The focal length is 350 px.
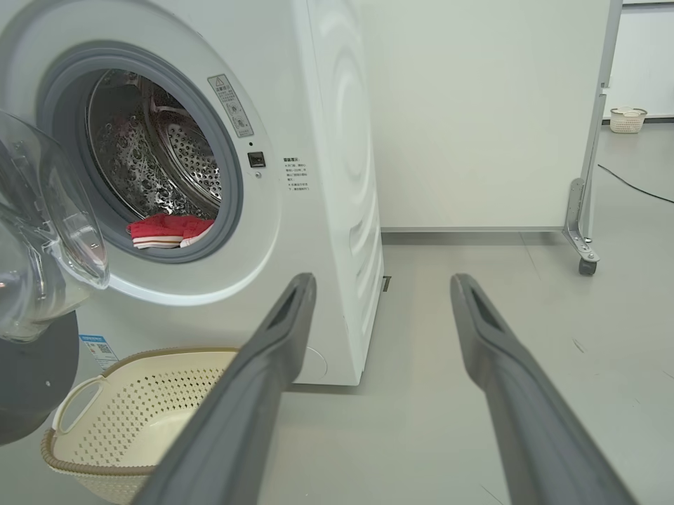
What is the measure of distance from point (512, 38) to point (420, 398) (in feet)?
2.857

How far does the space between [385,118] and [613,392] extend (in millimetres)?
846

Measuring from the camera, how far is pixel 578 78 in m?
0.847

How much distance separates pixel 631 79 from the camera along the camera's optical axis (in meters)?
2.379

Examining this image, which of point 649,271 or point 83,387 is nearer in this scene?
point 83,387

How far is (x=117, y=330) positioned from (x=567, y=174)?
118.5 cm

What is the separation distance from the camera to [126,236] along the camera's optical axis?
0.632m

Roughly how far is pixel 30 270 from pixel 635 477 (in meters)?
0.825

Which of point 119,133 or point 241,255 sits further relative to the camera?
point 119,133

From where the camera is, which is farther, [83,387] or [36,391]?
[83,387]

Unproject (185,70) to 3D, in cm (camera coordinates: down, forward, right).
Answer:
(-22.6, 46.4, -18.6)

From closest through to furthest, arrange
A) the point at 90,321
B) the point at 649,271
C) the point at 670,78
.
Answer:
the point at 90,321 → the point at 649,271 → the point at 670,78

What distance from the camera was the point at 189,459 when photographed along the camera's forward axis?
0.196ft

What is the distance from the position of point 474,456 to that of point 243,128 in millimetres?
606

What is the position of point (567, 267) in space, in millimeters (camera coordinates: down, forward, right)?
(42, 979, 687)

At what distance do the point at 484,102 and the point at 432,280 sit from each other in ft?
1.650

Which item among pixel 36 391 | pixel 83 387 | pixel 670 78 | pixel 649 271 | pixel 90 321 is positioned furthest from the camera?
pixel 670 78

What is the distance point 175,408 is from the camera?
679 millimetres

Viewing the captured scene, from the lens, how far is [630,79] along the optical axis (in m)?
2.381

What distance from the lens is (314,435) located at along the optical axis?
0.611 meters

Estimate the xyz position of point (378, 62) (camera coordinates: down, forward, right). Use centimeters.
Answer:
(-49.2, 93.1, 10.8)

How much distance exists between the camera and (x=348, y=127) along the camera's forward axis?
618 millimetres

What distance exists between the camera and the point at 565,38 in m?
0.816
